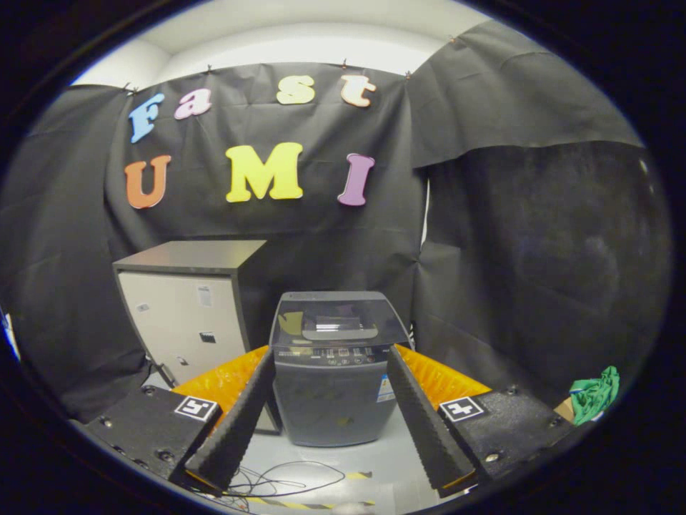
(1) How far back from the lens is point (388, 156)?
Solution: 62.4 centimeters
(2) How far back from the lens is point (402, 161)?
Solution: 63.0 centimeters
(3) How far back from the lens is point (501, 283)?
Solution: 49.7 centimeters
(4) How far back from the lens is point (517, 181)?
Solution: 41.3 centimeters
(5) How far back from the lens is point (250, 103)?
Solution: 46.3 centimeters
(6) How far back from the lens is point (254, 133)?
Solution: 50.7 centimeters
